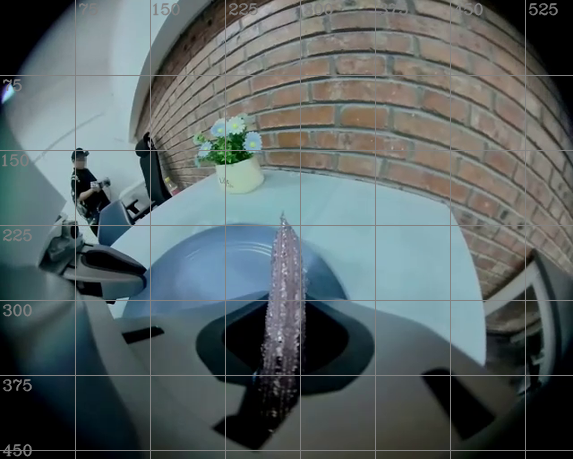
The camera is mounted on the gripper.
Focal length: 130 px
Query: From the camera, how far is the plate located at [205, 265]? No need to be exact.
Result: 164 mm
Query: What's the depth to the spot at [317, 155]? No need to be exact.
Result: 342 mm
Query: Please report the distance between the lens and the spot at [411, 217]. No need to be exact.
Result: 197 mm
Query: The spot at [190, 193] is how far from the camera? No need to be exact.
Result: 392 mm
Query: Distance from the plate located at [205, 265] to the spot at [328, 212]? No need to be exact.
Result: 208 mm
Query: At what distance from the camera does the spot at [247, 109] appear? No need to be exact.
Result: 340 mm
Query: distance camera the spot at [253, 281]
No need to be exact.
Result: 143 mm
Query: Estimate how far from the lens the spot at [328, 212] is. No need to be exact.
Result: 230 mm
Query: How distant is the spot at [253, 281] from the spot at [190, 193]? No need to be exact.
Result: 419 mm
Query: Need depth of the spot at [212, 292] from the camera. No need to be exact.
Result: 139 mm
